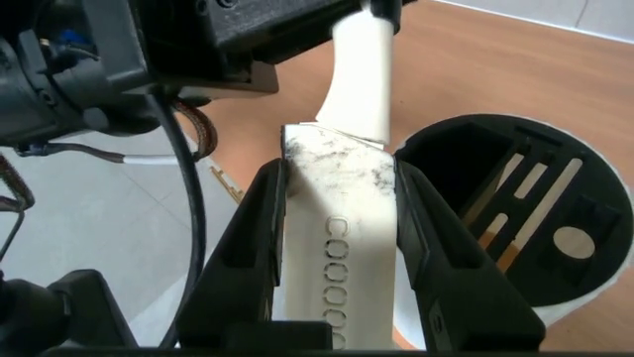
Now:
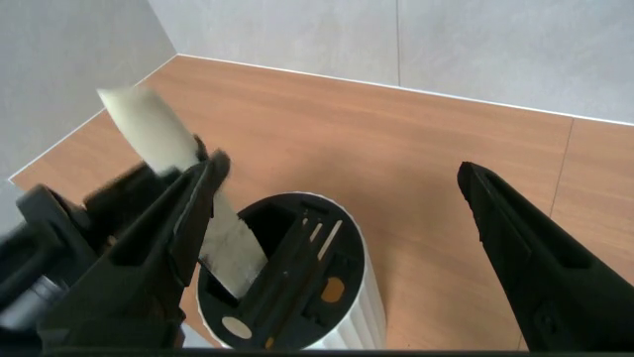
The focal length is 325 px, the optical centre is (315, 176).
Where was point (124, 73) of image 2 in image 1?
out of view
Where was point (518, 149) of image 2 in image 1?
out of view
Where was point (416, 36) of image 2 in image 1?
out of view
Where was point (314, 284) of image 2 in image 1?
[546, 230]
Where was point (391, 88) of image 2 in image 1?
[559, 30]
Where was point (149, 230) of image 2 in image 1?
on the gripper
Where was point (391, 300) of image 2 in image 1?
hidden
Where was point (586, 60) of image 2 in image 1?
out of view
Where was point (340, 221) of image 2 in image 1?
[581, 159]
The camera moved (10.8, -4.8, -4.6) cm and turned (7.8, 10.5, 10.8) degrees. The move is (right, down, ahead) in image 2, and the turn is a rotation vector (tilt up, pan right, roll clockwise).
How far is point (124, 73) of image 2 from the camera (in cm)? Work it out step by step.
Same point in image 1: out of view, so can't triangulate
Estimated depth ~ 98.6 cm
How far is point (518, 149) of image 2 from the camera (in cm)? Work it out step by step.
Same point in image 1: out of view, so can't triangulate
Estimated depth ~ 55.5 cm
